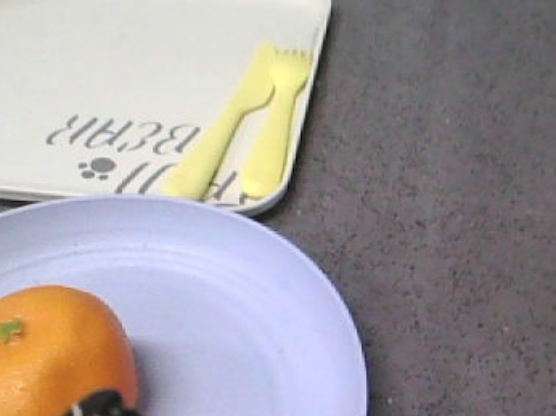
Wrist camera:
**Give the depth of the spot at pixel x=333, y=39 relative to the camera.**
Estimated at 55.8cm.

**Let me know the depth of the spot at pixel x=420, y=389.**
About 34.2cm from the camera.

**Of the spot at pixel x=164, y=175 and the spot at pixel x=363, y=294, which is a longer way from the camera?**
Farther: the spot at pixel x=164, y=175

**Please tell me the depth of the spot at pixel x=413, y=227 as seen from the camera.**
Roughly 41.7cm.

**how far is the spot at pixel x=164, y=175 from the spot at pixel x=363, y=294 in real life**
My estimate is 13.6cm.

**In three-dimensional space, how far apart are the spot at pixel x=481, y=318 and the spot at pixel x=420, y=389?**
Estimated: 5.2cm.

